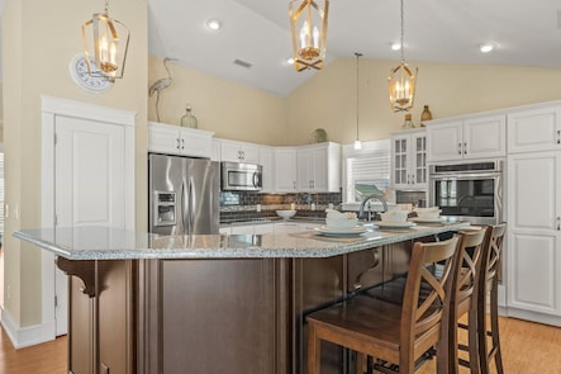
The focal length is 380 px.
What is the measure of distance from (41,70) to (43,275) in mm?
1805

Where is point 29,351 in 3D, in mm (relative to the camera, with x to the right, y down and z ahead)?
(-2096, 1385, 3199)

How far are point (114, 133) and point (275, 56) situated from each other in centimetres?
294

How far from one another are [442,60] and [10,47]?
4693 millimetres

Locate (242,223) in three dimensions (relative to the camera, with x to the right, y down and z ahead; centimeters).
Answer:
(-59, 59, 597)

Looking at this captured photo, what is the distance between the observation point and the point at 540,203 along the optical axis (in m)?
3.71

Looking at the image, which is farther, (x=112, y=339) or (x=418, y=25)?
(x=418, y=25)

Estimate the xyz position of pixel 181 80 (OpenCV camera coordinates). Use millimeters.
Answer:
(-1401, -1514, 5564)

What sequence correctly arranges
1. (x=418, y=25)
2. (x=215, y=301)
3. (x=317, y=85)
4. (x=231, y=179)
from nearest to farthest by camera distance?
(x=215, y=301), (x=418, y=25), (x=231, y=179), (x=317, y=85)

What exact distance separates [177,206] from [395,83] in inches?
111

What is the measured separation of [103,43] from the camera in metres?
2.32

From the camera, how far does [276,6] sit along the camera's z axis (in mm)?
4242

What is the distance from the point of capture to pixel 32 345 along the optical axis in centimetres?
332

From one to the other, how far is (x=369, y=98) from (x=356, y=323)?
487cm

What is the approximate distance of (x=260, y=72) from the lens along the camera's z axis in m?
6.22

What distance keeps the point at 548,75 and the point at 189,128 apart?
4.27 meters

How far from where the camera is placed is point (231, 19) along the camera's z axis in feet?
15.8

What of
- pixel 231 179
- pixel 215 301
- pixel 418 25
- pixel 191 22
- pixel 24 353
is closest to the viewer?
pixel 215 301

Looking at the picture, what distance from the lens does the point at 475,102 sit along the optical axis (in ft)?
15.4

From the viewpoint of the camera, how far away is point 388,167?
220 inches

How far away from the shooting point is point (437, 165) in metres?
4.47

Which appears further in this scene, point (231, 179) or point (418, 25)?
point (231, 179)
